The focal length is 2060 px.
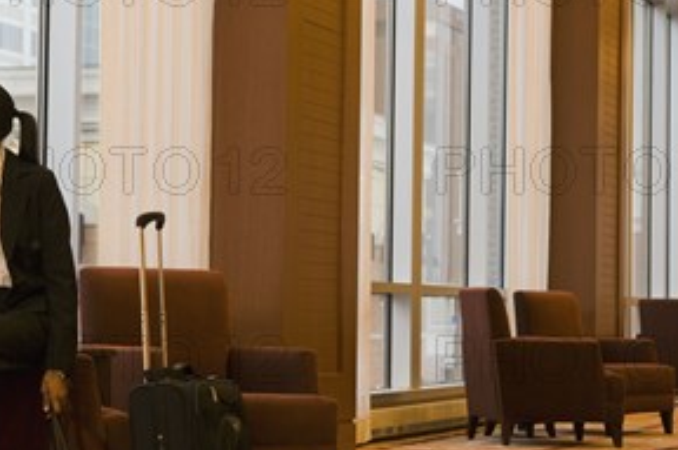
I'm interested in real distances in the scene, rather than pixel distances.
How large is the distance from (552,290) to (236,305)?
5.43 metres

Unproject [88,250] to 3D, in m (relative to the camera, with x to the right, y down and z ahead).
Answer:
(-1.09, 0.11, 8.88)

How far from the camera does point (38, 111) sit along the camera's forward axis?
8700mm

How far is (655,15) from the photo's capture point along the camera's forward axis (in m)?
20.2

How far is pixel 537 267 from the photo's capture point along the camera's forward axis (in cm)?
1459

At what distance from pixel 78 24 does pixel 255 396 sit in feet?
7.12

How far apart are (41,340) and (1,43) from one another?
2793mm

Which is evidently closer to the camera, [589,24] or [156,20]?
[156,20]

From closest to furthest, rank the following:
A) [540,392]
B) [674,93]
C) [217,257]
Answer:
1. [217,257]
2. [540,392]
3. [674,93]

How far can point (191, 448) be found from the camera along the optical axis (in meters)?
5.97

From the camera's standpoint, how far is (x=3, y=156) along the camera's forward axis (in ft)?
19.7

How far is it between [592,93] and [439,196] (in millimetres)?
2007

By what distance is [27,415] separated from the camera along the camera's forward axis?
19.8 ft

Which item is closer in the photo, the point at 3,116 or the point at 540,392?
the point at 3,116

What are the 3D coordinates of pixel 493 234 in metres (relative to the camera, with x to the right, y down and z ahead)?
(1.09, 0.07, 14.74)

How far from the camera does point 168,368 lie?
6177 millimetres

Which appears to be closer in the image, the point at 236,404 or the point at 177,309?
the point at 236,404

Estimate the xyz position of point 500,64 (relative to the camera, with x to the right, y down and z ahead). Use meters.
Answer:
(1.15, -1.15, 14.89)

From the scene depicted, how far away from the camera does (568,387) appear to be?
1173cm

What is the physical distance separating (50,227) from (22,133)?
313 millimetres

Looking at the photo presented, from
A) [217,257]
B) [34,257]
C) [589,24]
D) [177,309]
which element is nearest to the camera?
[34,257]

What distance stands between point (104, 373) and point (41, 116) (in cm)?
219

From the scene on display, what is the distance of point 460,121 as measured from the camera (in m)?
14.3
